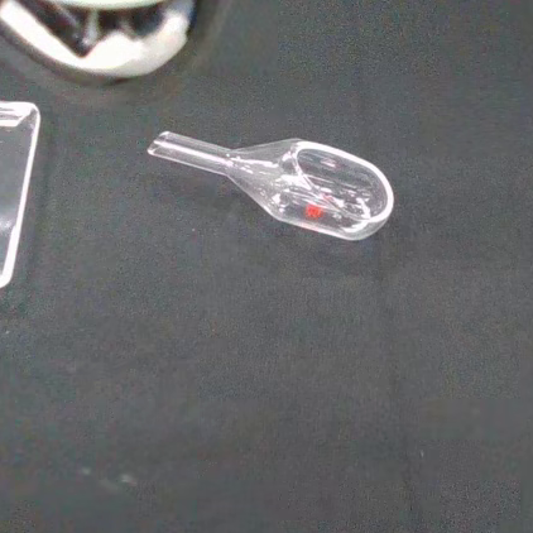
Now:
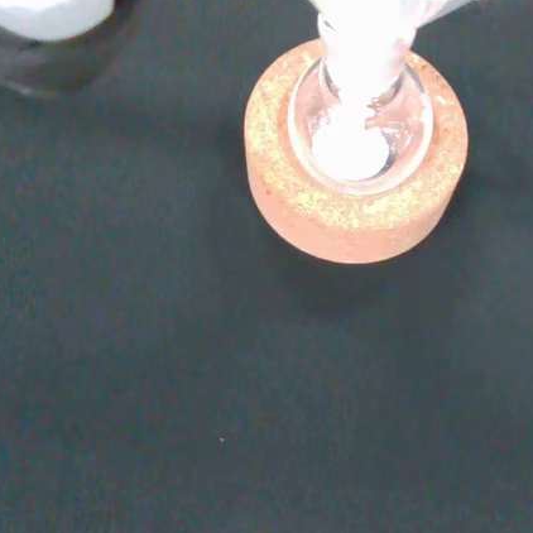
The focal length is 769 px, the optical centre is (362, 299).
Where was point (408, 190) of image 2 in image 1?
out of view
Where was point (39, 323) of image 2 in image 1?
out of view
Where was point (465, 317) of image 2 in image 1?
out of view
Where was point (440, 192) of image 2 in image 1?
out of view
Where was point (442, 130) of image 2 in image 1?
out of view
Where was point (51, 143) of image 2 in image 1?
out of view
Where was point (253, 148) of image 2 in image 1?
out of view
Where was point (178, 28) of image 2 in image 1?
out of view
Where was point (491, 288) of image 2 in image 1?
out of view
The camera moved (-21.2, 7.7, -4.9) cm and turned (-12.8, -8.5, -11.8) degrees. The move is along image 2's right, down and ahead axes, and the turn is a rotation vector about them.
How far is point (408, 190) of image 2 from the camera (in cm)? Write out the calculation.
In image 1: out of view, so can't triangulate
Depth ≈ 26.5 cm
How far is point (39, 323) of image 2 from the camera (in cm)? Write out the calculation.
In image 1: out of view, so can't triangulate
Depth ≈ 26.4 cm
